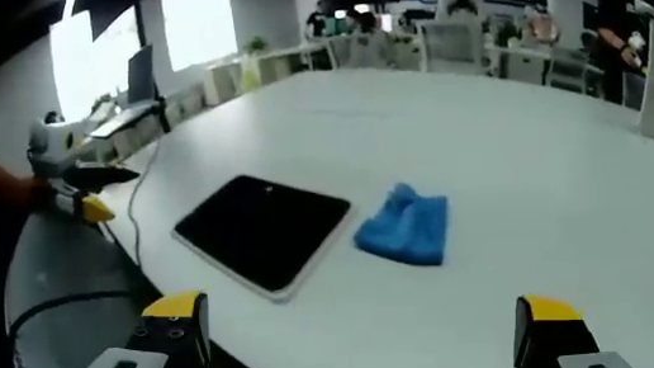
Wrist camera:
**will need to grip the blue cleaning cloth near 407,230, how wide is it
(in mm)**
85 millimetres

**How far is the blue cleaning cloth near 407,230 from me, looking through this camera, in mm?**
279 millimetres

